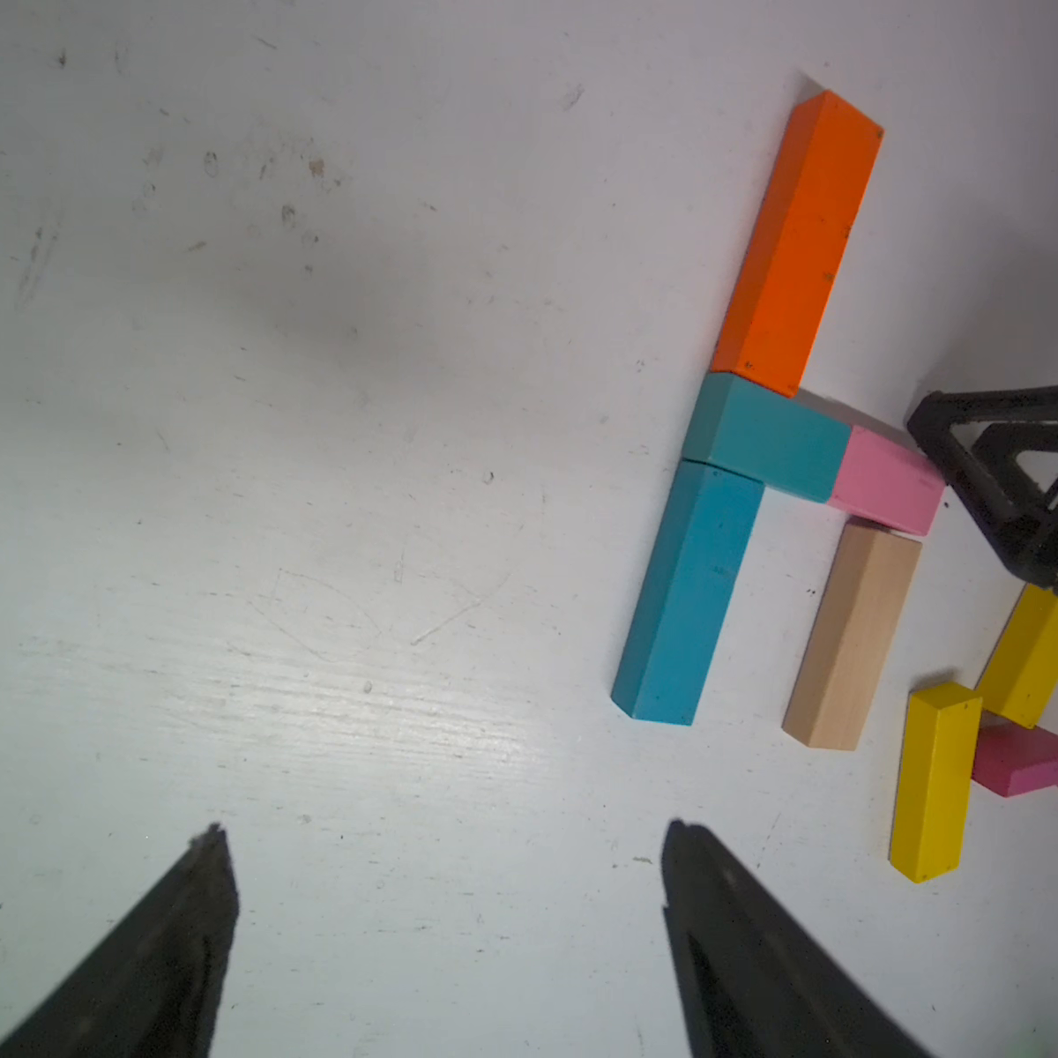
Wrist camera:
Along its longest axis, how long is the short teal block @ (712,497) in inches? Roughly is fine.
3
